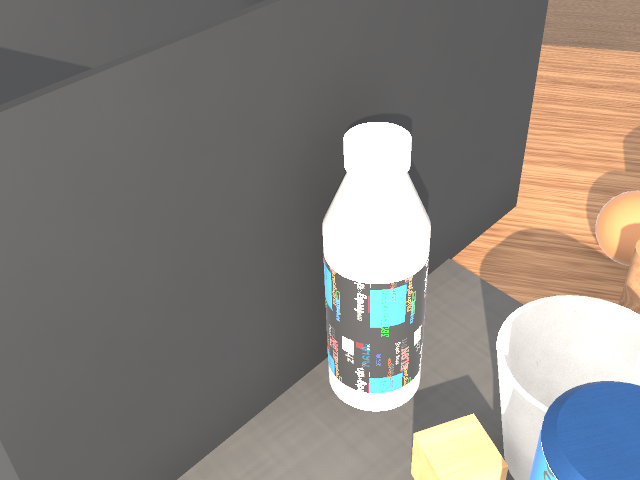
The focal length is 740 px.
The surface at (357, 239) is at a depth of 33.3 cm.
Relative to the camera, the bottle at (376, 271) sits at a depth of 33.8 cm.
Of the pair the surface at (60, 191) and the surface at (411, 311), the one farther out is the surface at (411, 311).
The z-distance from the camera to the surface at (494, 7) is 40.9 cm.
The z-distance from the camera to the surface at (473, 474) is 33.1 cm.
